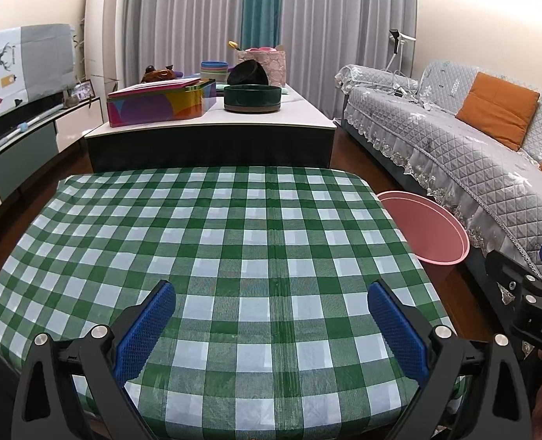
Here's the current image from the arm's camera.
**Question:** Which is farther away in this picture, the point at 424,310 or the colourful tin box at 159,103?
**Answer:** the colourful tin box at 159,103

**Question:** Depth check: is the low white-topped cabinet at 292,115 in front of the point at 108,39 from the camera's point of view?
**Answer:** yes

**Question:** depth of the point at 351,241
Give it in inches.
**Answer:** approximately 13.3 inches

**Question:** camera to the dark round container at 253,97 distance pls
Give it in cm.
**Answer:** approximately 49.3 centimeters

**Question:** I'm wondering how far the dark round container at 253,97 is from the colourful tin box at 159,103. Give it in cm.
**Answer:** approximately 21.2 centimeters

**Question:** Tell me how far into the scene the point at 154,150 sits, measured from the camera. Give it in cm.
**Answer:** approximately 47.0 centimeters

